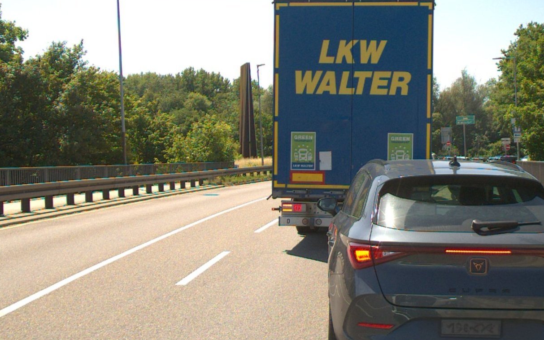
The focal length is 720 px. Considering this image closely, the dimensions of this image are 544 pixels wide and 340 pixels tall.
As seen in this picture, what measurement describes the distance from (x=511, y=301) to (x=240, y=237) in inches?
379

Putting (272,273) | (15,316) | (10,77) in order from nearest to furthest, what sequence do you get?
(15,316), (272,273), (10,77)

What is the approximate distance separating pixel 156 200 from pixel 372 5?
47.7ft

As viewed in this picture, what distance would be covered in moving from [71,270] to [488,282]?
6.74 meters

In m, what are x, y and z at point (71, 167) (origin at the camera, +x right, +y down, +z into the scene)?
(-8.72, -0.14, 32.31)

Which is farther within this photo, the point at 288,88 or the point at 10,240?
the point at 10,240

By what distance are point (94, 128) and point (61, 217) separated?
1506 centimetres

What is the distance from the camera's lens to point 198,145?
45.4 m

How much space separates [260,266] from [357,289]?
18.7 ft

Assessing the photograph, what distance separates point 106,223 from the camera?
53.3ft

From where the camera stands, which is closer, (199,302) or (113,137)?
(199,302)

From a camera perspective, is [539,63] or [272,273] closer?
[272,273]

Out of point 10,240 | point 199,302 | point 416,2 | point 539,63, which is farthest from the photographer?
point 539,63

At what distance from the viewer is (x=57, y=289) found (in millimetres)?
8266

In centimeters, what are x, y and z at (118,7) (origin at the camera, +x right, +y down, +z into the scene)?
(-685, -696, 3284)

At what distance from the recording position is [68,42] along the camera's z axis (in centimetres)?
3566

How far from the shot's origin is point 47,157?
1424 inches

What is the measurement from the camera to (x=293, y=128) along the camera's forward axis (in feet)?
38.2

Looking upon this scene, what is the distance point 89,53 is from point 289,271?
29.1 m

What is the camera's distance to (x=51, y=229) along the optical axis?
1525 cm

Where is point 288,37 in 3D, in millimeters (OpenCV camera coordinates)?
(264, -2030, 11616)

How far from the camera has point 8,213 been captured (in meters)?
18.0

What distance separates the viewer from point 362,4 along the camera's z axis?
1137 centimetres
